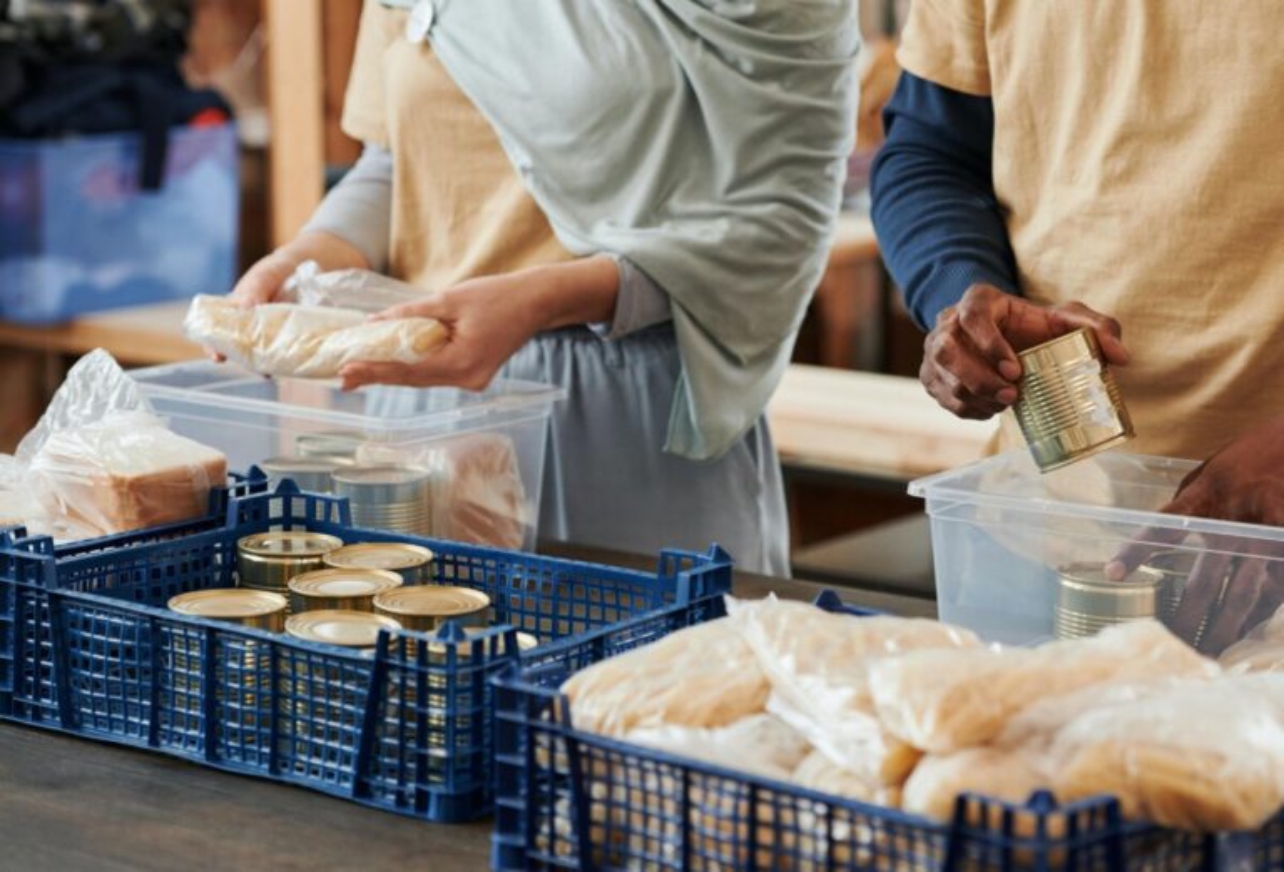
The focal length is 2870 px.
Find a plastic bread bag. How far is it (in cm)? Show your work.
Pixel: (1013, 680)
Edges: (876, 707), (1211, 660)
Span in the image = sqrt((1211 - 876)^2 + (707 - 660)^2) = 338 px
True span: about 20.2 cm
Depth = focal length * true span / span in the image = 2870 * 20.2 / 338 = 171.5 cm
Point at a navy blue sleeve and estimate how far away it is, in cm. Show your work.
Pixel: (940, 196)
Edges: (923, 79), (933, 323)
Span in the image = sqrt((933 - 923)^2 + (323 - 79)^2) = 244 px
True span: about 22.0 cm
Depth = focal length * true span / span in the image = 2870 * 22.0 / 244 = 258.8 cm
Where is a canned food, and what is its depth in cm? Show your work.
Pixel: (1069, 401)
Edges: (1062, 336), (1075, 460)
Span in the image = sqrt((1075 - 1062)^2 + (460 - 336)^2) = 125 px
True span: about 9.4 cm
Depth = focal length * true span / span in the image = 2870 * 9.4 / 125 = 215.8 cm
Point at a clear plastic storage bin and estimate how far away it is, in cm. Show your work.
Pixel: (380, 435)
Edges: (132, 375), (540, 475)
Span in the image = sqrt((540 - 132)^2 + (475 - 375)^2) = 420 px
True span: about 37.0 cm
Depth = focal length * true span / span in the image = 2870 * 37.0 / 420 = 252.8 cm
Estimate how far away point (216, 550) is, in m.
2.266
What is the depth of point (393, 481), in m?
2.421
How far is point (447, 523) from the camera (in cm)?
246.8
